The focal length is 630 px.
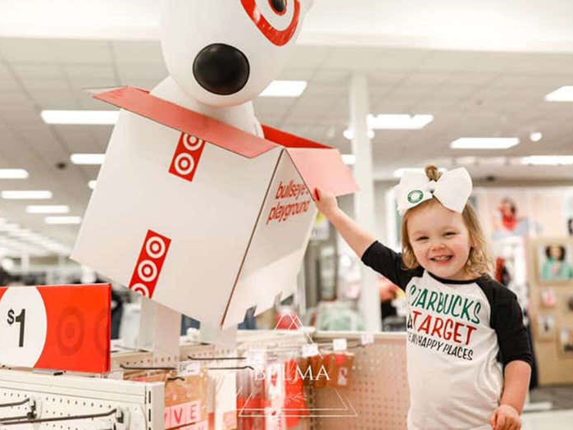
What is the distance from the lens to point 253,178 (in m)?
1.58

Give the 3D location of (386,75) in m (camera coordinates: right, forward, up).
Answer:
(1.01, 6.37, 1.41)

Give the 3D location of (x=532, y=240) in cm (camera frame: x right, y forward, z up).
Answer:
(322, 825, -33)

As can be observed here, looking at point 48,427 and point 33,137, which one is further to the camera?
point 33,137

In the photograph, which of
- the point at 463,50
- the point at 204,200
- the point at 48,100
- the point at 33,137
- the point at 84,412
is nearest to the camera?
the point at 84,412

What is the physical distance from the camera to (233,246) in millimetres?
1582

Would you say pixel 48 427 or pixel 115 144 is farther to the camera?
pixel 115 144

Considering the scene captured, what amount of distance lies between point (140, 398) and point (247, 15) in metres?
0.89

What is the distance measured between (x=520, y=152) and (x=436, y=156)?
1.41m

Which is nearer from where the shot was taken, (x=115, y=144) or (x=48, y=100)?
(x=115, y=144)

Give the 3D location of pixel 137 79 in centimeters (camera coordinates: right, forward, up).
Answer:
(-150, 636, 136)

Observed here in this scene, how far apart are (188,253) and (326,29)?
4.28 metres

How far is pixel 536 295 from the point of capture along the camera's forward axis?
8.14m

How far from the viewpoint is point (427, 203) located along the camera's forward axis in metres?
1.63

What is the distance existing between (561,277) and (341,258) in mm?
4077

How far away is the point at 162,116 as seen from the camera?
5.13ft

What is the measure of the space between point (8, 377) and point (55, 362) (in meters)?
0.16

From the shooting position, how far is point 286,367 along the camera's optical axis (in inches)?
73.8

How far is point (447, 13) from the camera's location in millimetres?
5617

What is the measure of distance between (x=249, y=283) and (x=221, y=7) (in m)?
0.70

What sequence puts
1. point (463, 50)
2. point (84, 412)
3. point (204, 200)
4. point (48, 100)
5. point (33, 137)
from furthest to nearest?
point (33, 137), point (48, 100), point (463, 50), point (204, 200), point (84, 412)

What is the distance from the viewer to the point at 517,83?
6815mm

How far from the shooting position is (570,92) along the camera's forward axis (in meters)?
7.27
